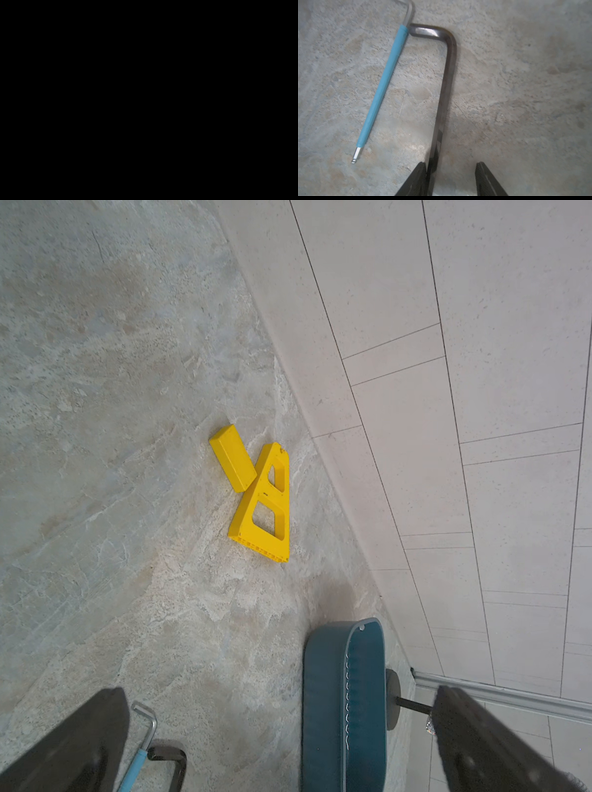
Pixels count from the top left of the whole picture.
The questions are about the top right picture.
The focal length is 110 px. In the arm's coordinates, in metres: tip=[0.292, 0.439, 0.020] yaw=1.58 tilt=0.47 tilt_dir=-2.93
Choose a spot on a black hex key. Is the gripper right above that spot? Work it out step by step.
Black hex key: at (447, 71)
Spot straight below the gripper: (452, 162)
Error right in the picture ≈ -0.004 m
Error up in the picture ≈ 0.075 m
Picture right, in the arm's axes = (cos(yaw), sin(yaw)) = (cos(1.58), sin(1.58)) = (-0.009, 1.000)
Picture up, in the arm's axes = (-sin(yaw), cos(yaw)) = (-1.000, -0.009)
Move = error right * picture right + error up * picture up = -0.004 * (-0.009, 1.000) + 0.075 * (-1.000, -0.009) = (-0.075, -0.005) m
New position = tip + move = (0.292, 0.439) + (-0.075, -0.005) = (0.217, 0.434) m
Length of the move = sqrt((-0.075)^2 + (-0.005)^2) = 0.075 m
Lined up (within 0.02 m)? 0.075 >= 0.02, so no
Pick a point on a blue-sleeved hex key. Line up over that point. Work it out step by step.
Blue-sleeved hex key: at (383, 88)
Spot straight below the gripper: (452, 162)
Error right in the picture ≈ -0.063 m
Error up in the picture ≈ 0.063 m
Picture right, in the arm's axes = (cos(yaw), sin(yaw)) = (cos(1.58), sin(1.58)) = (-0.009, 1.000)
Picture up, in the arm's axes = (-sin(yaw), cos(yaw)) = (-1.000, -0.009)
Move = error right * picture right + error up * picture up = -0.063 * (-0.009, 1.000) + 0.063 * (-1.000, -0.009) = (-0.062, -0.064) m
New position = tip + move = (0.292, 0.439) + (-0.062, -0.064) = (0.230, 0.375) m
Length of the move = sqrt((-0.062)^2 + (-0.064)^2) = 0.089 m
Lined up already (within 0.02 m)? 0.089 >= 0.02, so no
